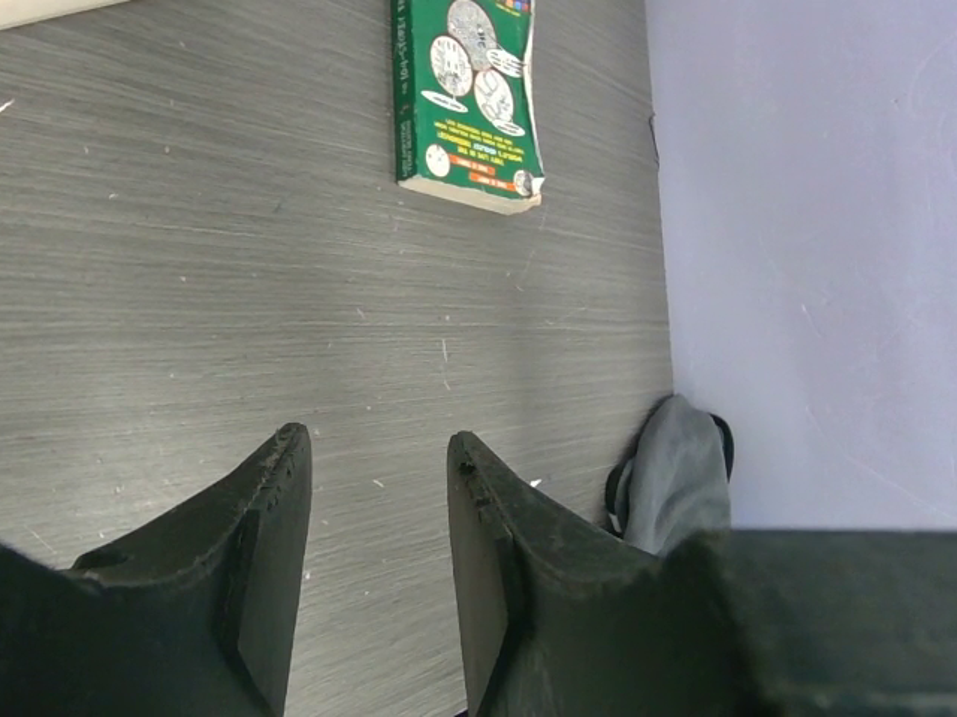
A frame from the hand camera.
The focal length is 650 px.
To reach the green book at column 468, row 160, the hand has to go right.
Along the tool axis, the green book at column 468, row 160 sits beyond the tool tip by 34 cm.
